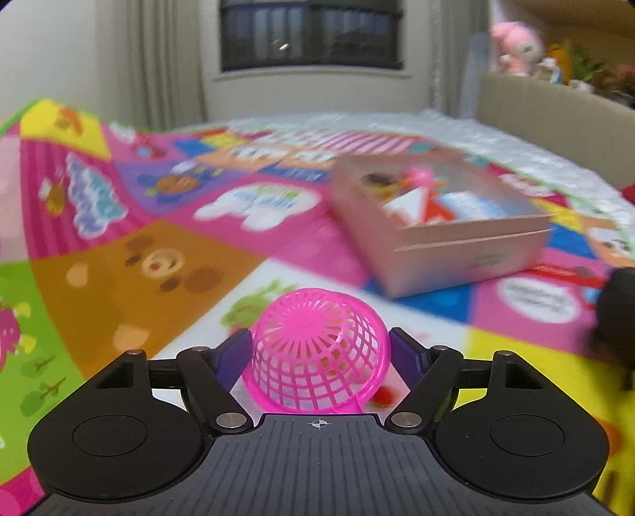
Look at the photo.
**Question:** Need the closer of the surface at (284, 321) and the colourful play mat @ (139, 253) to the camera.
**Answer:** the surface at (284, 321)

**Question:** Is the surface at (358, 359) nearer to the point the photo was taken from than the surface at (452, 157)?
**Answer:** yes

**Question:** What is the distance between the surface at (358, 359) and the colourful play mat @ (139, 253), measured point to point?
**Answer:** approx. 28.2 cm

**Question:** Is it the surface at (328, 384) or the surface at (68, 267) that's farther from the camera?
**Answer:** the surface at (68, 267)

